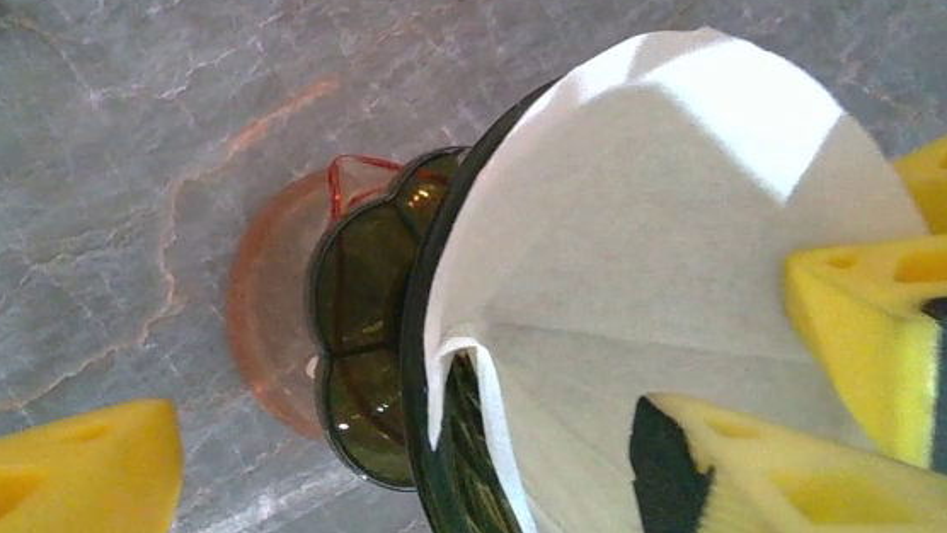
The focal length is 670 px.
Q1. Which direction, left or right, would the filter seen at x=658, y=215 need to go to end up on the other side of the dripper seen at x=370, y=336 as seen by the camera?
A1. left

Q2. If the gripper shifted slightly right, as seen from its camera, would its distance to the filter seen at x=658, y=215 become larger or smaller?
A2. smaller

